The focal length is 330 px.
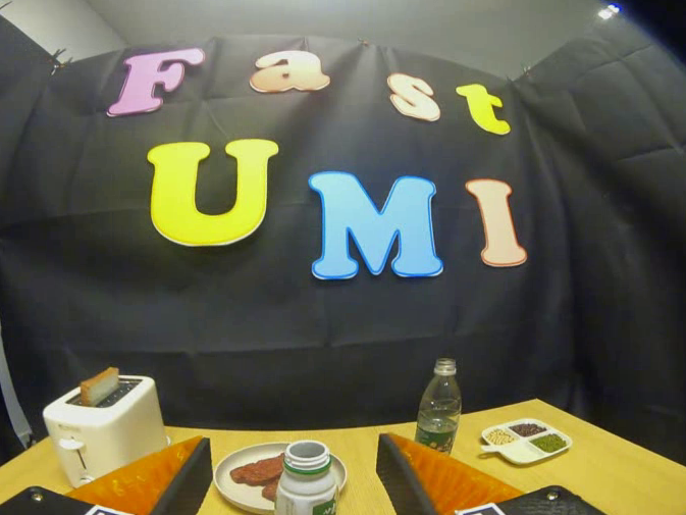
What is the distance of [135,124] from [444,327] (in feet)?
3.33

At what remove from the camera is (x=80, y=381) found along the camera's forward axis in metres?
0.53

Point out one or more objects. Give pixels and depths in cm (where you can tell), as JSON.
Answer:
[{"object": "white juice bottle", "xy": [307, 507], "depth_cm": 17.2}, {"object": "divided dish", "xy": [526, 441], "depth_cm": 45.3}, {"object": "clear water bottle", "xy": [439, 407]}, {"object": "white toaster", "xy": [104, 426], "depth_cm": 26.2}]

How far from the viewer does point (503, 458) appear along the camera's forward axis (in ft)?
1.38

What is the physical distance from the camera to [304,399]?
2.204 feet

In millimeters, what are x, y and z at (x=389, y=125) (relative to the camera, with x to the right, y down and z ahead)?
(147, -452, 921)

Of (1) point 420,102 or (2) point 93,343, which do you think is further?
(1) point 420,102

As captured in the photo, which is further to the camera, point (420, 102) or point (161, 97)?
point (420, 102)

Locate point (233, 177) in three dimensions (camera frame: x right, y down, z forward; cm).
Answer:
(-24.8, -22.3, 74.0)

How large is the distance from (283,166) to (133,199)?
36.9 cm

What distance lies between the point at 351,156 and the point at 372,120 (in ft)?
0.59

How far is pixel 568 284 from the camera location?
960 mm

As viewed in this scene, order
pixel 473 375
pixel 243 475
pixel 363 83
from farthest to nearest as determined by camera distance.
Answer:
pixel 363 83
pixel 473 375
pixel 243 475

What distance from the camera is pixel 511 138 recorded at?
3.606 feet

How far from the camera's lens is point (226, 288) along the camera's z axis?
2.226ft

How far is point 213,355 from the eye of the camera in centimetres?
63.6

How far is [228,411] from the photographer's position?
0.62m

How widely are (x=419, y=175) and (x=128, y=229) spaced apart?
0.76 meters
